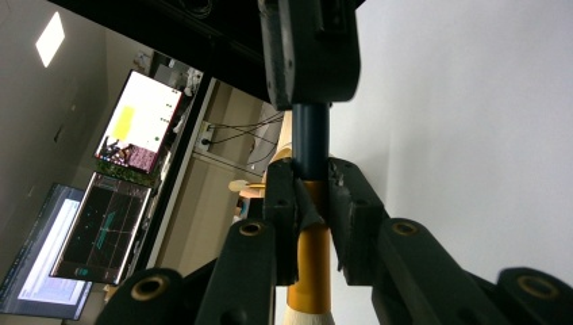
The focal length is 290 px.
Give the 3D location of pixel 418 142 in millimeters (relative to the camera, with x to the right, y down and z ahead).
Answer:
(139, -21, 308)

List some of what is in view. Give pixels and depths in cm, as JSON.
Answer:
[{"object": "gold ferrule", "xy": [308, 270], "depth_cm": 8.7}]

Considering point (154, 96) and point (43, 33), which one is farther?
point (43, 33)

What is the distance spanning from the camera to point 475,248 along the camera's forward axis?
8.82 inches

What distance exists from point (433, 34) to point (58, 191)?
4.546 meters

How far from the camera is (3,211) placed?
3.444m

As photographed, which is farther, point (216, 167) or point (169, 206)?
point (216, 167)

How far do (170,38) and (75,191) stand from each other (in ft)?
11.267

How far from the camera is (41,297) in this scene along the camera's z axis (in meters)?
3.251

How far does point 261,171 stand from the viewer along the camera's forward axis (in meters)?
2.073

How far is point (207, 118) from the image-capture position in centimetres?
172.7

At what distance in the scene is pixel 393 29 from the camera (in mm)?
415

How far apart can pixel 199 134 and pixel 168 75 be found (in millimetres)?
3491

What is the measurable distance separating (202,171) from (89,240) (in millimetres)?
767

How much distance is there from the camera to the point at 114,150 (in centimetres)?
176.4

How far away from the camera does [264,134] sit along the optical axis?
1.895m

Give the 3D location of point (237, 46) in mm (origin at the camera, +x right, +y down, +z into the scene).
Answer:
(-235, -556, 1398)

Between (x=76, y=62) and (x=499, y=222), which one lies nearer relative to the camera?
(x=499, y=222)
